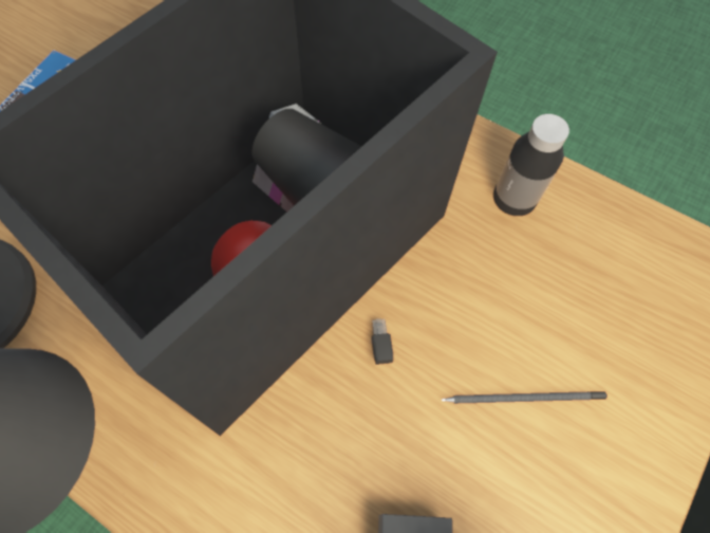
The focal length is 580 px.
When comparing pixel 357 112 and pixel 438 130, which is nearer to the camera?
pixel 438 130

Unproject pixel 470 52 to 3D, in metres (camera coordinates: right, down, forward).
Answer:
(0.076, -0.141, 0.385)

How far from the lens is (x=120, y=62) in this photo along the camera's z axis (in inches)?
15.41

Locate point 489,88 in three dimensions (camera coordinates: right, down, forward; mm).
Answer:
(333, -441, 1447)

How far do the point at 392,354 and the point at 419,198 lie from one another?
14.0 centimetres

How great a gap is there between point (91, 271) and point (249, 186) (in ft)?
0.576

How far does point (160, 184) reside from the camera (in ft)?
1.676

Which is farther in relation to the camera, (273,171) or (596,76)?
(596,76)

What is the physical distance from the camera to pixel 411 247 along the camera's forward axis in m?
0.568

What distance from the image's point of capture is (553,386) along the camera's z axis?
1.694 ft

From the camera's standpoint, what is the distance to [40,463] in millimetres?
274

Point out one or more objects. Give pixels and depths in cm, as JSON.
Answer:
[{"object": "pen", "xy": [527, 397], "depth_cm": 50.5}, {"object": "plug", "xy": [381, 343], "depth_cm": 51.4}, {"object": "bottle", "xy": [531, 166], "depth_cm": 51.4}]

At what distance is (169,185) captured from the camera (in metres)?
0.523

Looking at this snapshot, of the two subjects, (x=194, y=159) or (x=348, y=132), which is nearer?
(x=194, y=159)

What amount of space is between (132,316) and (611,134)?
1238 millimetres

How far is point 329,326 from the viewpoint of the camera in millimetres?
526

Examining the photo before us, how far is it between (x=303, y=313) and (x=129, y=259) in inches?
8.44

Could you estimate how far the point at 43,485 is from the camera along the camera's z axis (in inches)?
10.93
